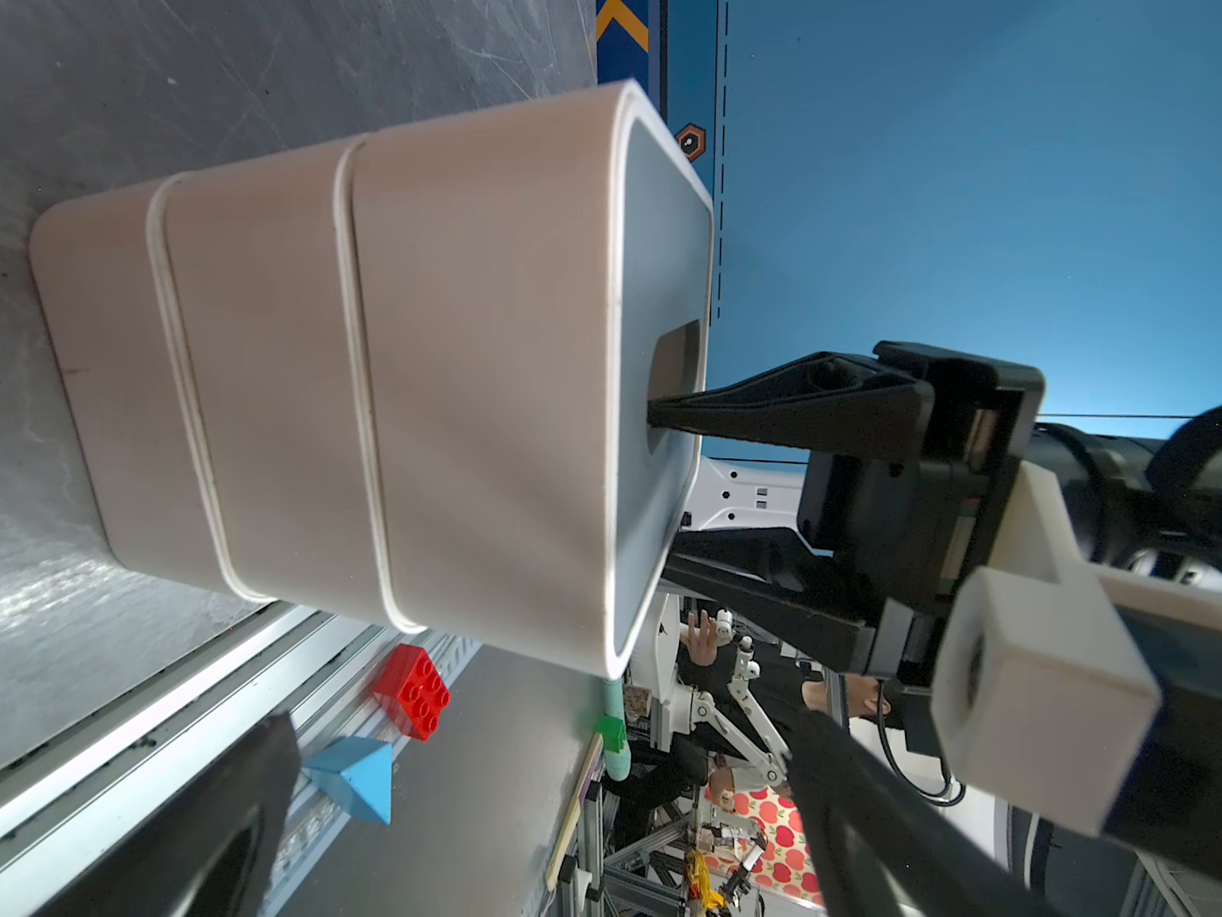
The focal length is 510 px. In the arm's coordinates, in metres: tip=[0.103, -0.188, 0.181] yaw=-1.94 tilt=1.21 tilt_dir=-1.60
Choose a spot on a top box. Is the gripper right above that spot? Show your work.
Top box: at (489, 381)
Going straight down, the gripper lands at: (27, 594)
Gap right in the image ≈ 0.017 m
Gap up in the image ≈ 0.061 m
Image right, in the arm's axes = (cos(yaw), sin(yaw)) = (cos(-1.94), sin(-1.94)) = (-0.361, -0.933)
Image up, in the arm's axes = (-sin(yaw), cos(yaw)) = (0.933, -0.361)
Move = gap right × image right + gap up × image up = 0.017 × (-0.361, -0.933) + 0.061 × (0.933, -0.361) = (0.051, -0.038) m
Goal = tip + move = (0.103, -0.188) + (0.051, -0.038) = (0.154, -0.226) m
Distance to move = √(0.051² + (-0.038)²) = 0.064 m
Lined up (within 0.02 m)? 0.064 ≥ 0.02, so no
